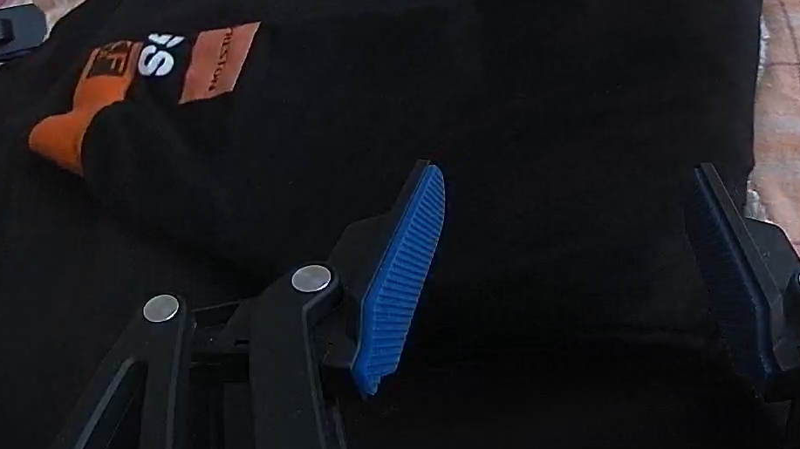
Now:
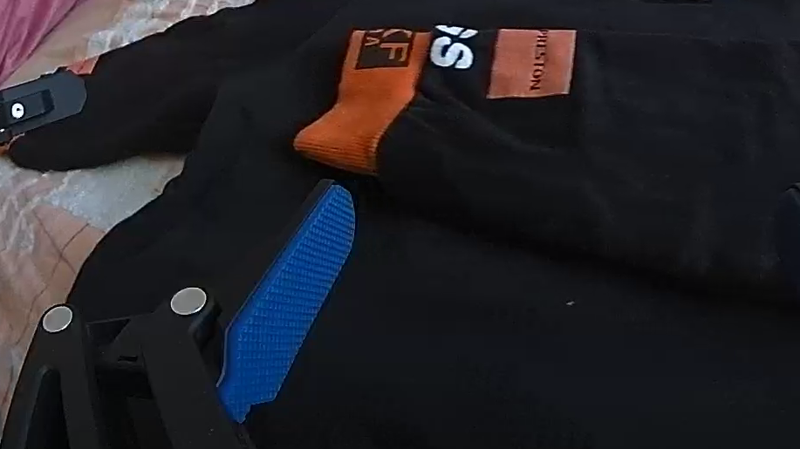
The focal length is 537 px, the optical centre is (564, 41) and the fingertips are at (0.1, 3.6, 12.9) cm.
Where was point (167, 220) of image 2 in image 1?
out of view
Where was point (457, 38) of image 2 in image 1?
[163, 46]
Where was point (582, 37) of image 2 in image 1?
[264, 28]
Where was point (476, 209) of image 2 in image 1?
[136, 216]
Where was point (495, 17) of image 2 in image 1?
[204, 19]
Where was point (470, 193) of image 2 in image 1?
[130, 200]
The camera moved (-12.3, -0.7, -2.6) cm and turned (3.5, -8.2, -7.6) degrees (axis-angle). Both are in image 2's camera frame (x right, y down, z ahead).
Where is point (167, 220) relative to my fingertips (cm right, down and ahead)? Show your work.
Same point in image 1: out of view, so can't triangulate
Depth by eye ≈ 19.2 cm
Right of the camera ≈ -18.8 cm
Down from the camera ≈ 8.5 cm
Offset = (right, down, depth) − fingertips = (-18.8, 8.5, 19.2) − (0.1, 3.6, 12.9) = (-18.9, 4.9, 6.3) cm
Would closing now pinch that exact spot? no
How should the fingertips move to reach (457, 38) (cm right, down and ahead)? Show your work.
Same point in image 1: (163, 46)
Lens distortion: too large to triangulate
Depth by eye ≈ 28.1 cm
Right of the camera = (x − centre x) × depth ÷ focal length = (457 − 564) × 28.1 ÷ 537 = -5.6 cm
Down from the camera = (y − centre y) × depth ÷ focal length = (38 − 41) × 28.1 ÷ 537 = -0.2 cm
Offset = (right, down, depth) − fingertips = (-5.6, -0.2, 28.1) − (0.1, 3.6, 12.9) = (-5.7, -3.8, 15.2) cm
Would closing now pinch that exact spot? no
